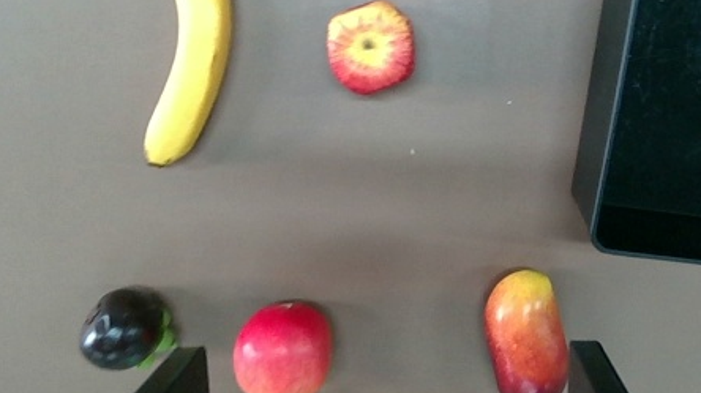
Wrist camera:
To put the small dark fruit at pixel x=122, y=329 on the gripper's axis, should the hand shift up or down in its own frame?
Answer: down
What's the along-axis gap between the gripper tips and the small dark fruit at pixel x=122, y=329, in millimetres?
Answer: 300
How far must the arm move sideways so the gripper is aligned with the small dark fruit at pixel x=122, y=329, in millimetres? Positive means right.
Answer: -231
